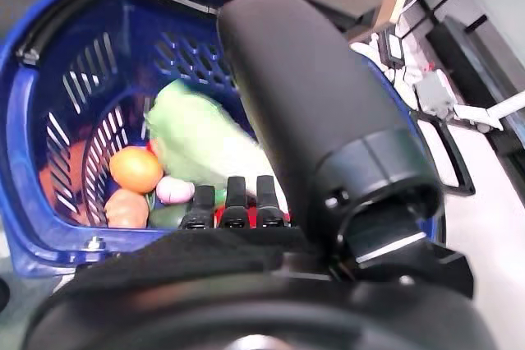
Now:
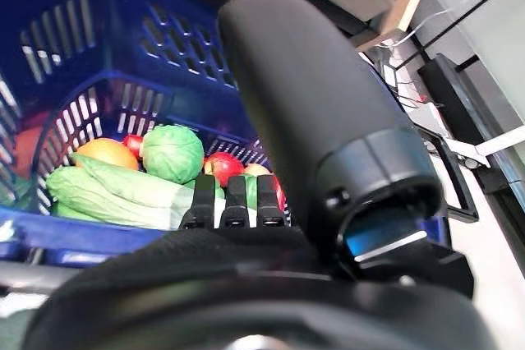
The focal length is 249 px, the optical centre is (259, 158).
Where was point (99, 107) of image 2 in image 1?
[125, 119]
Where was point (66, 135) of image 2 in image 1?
[100, 149]
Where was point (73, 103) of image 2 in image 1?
[104, 119]
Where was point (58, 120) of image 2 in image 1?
[95, 137]
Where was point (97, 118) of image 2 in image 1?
[123, 129]
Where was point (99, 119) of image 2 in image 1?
[124, 130]
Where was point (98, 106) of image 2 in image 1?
[123, 119]
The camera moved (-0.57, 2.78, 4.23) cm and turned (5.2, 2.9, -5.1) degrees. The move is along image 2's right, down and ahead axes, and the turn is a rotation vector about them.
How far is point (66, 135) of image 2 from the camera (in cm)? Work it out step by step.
In image 1: (100, 149)
Lens distortion: small
Corrected for the turn = (100, 149) rotated by (-5.2, -2.9, 5.1) degrees = (82, 157)
Disparity in y = 157 - 135 = 22 px
Pixels from centre = 157 - 158 = -1 px
Depth = (focal length × move down - pixels from centre × move ahead) / disparity = (249 × 2.78 - (-1) × 4.23) / 22 = (692.22 - (-4.23)) / 22 = 696.45 / 22 = 31.7 cm
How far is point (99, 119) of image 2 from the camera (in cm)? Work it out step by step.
In image 1: (124, 130)
Lens distortion: small
Corrected for the turn = (124, 130) rotated by (-5.2, -2.9, 5.1) degrees = (111, 140)
Disparity in y = 140 - 119 = 21 px
Pixels from centre = 140 - 158 = -18 px
Depth = (focal length × move down - pixels from centre × move ahead) / disparity = (249 × 2.78 - (-18) × 4.23) / 21 = (692.22 - (-76.14)) / 21 = 768.36 / 21 = 36.6 cm
